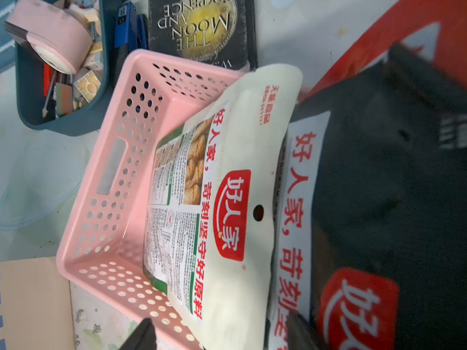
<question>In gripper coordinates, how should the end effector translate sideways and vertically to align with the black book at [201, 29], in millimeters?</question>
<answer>left by 24, then up by 148</answer>
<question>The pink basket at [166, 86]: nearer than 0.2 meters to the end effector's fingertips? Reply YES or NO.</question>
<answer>NO</answer>
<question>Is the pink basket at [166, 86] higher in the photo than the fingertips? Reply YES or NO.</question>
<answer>YES</answer>
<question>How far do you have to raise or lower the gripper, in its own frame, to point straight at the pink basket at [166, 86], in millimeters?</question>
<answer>up by 82</answer>
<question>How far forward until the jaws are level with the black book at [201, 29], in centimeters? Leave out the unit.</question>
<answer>30.3</answer>
